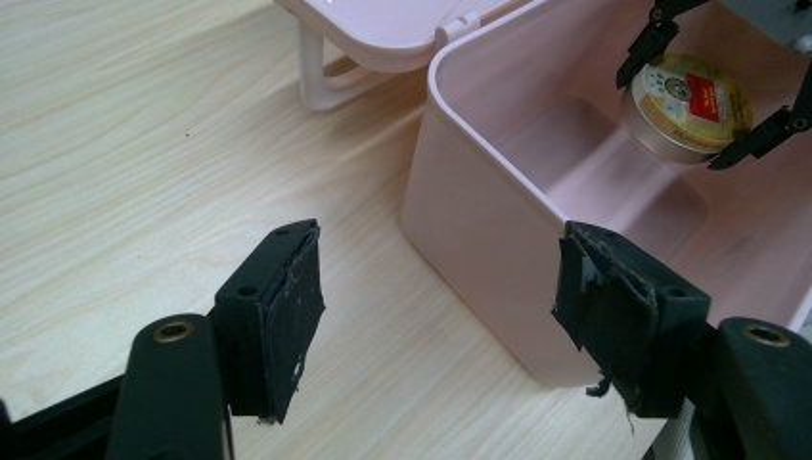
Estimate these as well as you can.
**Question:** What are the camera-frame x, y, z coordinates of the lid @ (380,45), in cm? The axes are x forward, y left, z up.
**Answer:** (18.0, 1.1, 8.0)

